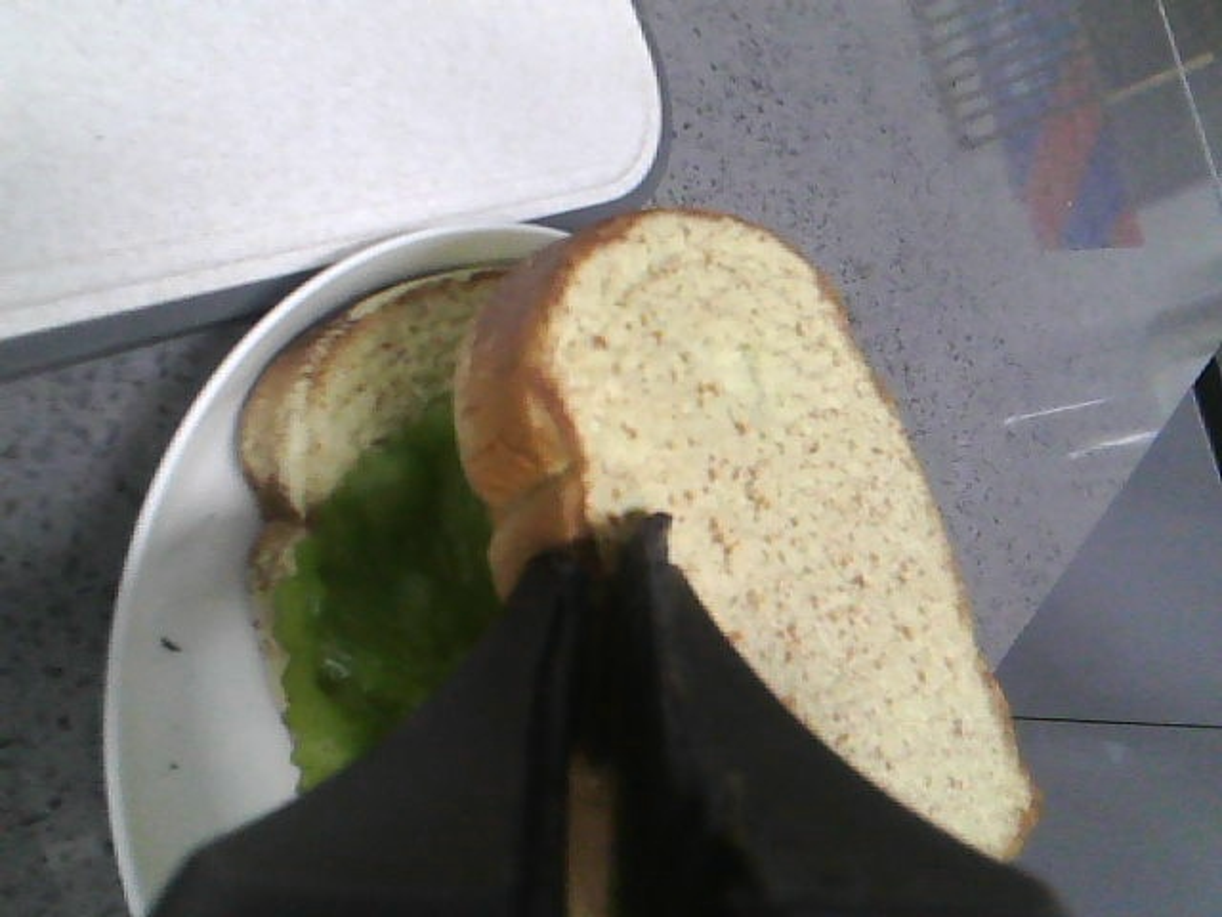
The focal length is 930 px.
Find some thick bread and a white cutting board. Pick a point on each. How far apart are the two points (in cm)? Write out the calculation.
Thick bread: pixel (346, 383), depth ≈ 16.4 cm
White cutting board: pixel (210, 144), depth ≈ 17.3 cm
Difference across the image ≈ 5.2 cm
Depth difference = 17.3 - 16.4 = 0.9 cm
Total distance = √(difference across the image² + depth difference²) = √(5.2² + 0.9²) = 5.3 cm
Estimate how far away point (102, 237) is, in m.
0.157
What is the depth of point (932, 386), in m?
0.366
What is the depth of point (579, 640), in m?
0.110
